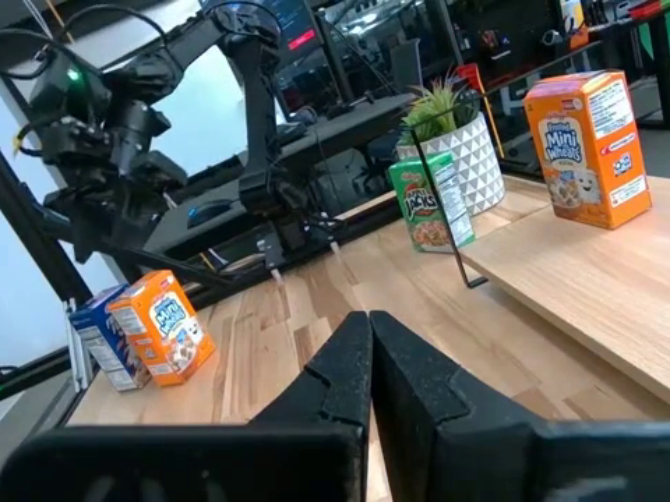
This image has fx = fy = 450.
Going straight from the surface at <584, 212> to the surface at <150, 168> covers 17 inches.
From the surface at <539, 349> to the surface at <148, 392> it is 18 inches.
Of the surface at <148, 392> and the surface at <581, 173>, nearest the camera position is the surface at <581, 173>.
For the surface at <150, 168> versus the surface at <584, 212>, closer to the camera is the surface at <584, 212>.
